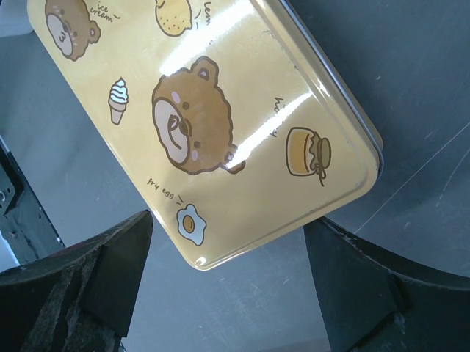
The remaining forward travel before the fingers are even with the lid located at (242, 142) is 1.5 centimetres.
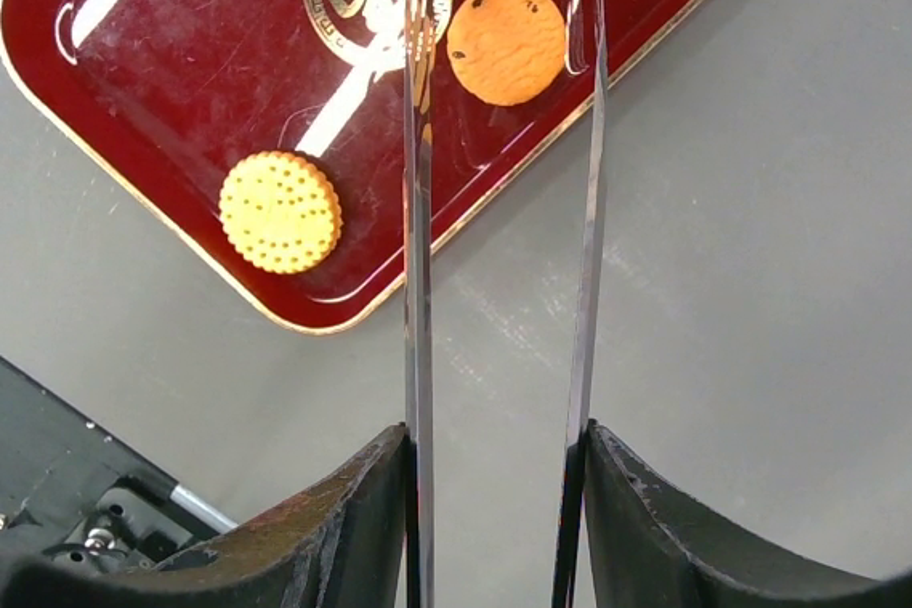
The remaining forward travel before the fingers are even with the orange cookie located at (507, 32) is 15.5 centimetres.
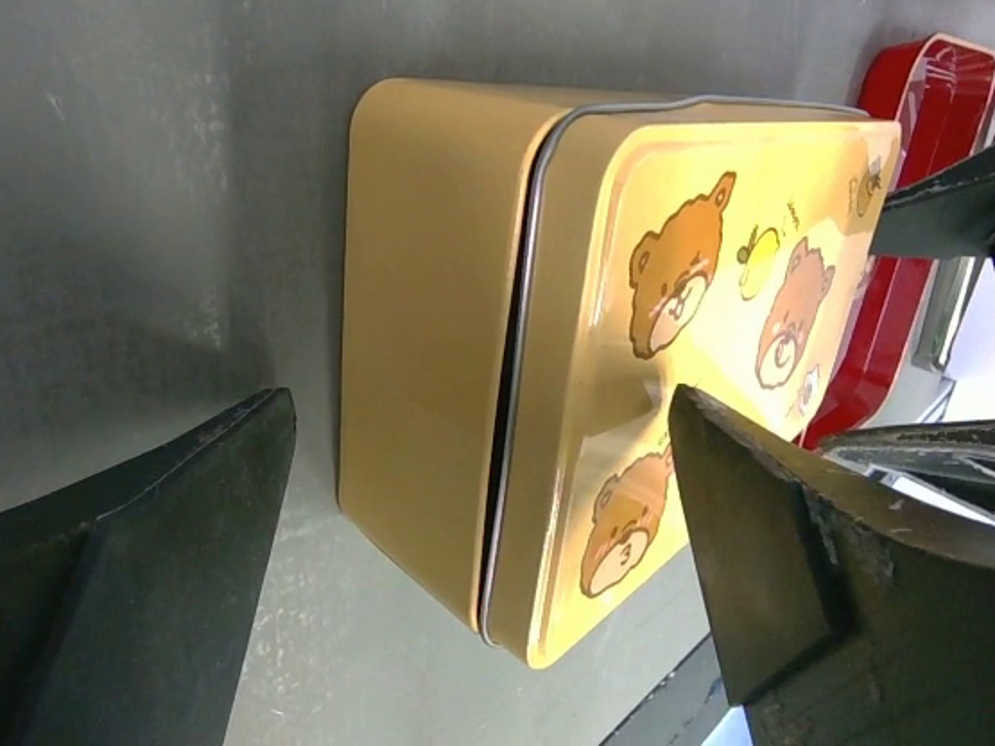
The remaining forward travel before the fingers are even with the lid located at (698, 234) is 1.8 centimetres.
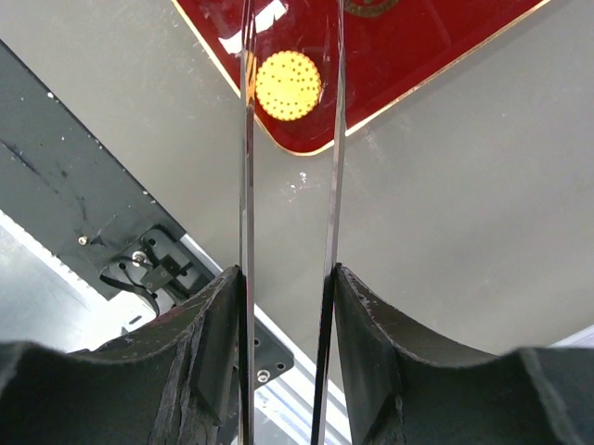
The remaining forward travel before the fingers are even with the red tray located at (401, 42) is 18.8 centimetres.
